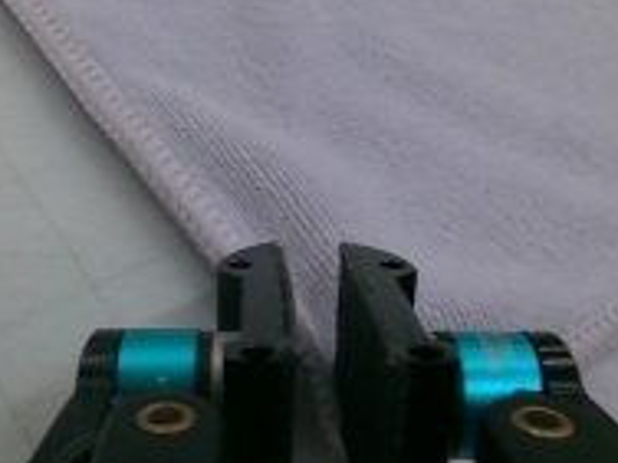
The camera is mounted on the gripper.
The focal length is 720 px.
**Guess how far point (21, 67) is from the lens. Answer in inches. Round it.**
It's 5 in away.

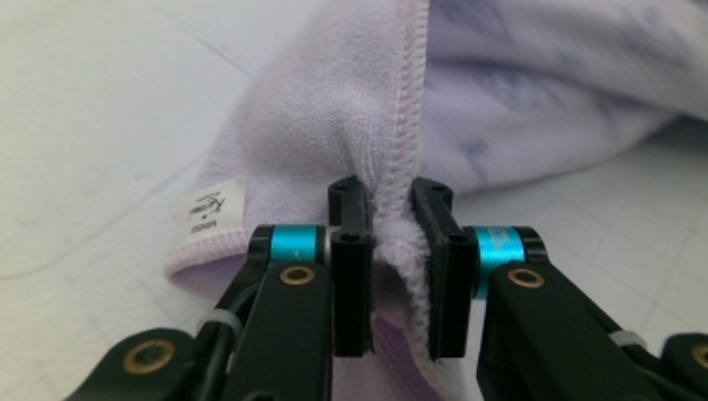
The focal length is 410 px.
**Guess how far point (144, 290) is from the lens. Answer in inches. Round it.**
It's 6 in away.

